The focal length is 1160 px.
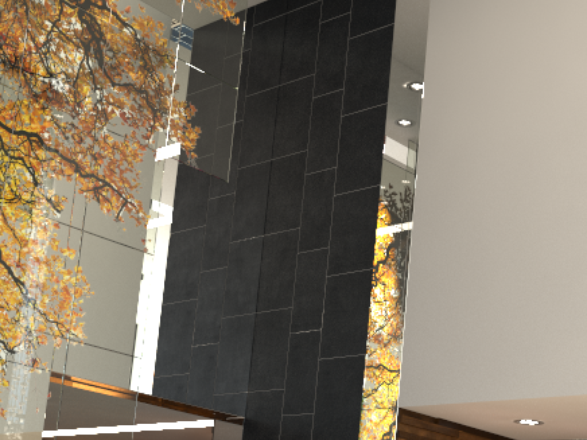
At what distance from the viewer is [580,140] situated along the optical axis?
6537 mm

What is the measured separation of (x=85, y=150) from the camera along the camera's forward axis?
6169 mm

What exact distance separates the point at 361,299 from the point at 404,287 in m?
0.36

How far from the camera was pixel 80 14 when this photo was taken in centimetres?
630

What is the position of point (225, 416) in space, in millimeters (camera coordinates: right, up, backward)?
(-467, -1334, -7874)

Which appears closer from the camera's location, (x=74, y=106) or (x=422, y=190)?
(x=74, y=106)

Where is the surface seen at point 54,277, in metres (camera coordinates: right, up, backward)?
(-1.17, -0.30, -5.90)

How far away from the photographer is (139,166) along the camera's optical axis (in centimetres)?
640

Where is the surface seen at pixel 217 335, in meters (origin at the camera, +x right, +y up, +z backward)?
(-0.51, -0.77, -7.79)

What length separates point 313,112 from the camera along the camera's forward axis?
8.26 m

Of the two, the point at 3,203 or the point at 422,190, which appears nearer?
the point at 3,203

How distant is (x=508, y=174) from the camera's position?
6.84 meters

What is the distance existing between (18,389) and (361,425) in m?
2.29

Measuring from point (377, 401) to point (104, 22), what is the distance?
2.65 metres

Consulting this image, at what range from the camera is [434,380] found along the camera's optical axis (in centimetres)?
676

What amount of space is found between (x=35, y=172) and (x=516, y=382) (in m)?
2.75

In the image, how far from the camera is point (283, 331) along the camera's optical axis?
25.7 feet

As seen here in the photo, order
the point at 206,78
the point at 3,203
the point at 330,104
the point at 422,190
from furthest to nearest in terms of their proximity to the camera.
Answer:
1. the point at 330,104
2. the point at 422,190
3. the point at 206,78
4. the point at 3,203

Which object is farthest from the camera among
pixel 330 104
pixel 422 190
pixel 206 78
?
pixel 330 104

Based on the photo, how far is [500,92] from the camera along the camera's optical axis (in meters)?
7.08

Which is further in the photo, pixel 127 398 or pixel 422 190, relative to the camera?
pixel 422 190

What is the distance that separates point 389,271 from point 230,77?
1.50 m

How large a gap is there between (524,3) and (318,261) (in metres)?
2.07
